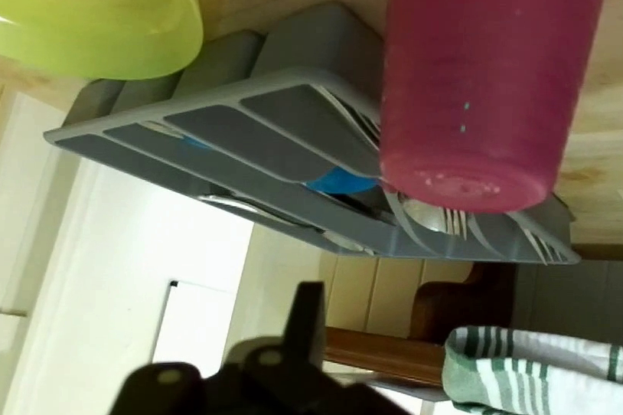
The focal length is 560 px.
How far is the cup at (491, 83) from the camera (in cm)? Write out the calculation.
Real size ≈ 6.0 cm
Edges: (383, 77), (581, 88)
Size in pixels = √((581 - 383)² + (88 - 77)²) = 198 px
Distance = focal length × real size / size in pixels = 560 × 6.0 / 198 = 17.0 cm
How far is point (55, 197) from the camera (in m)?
1.593
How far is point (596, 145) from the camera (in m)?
0.326
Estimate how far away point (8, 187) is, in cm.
151.5
